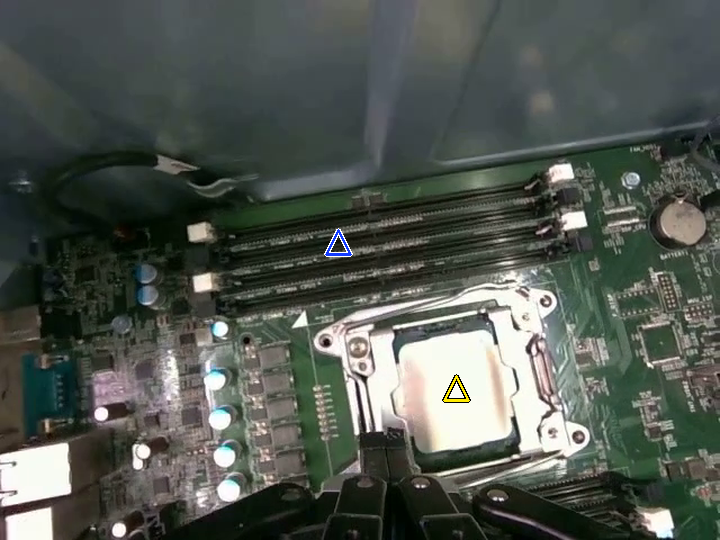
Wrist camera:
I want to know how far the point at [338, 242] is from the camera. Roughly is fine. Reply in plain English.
19 cm from the camera.

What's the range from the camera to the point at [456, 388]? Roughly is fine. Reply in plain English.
The depth is 17 cm.

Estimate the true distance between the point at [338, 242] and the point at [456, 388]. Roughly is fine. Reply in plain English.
About 8 cm, straight-line.

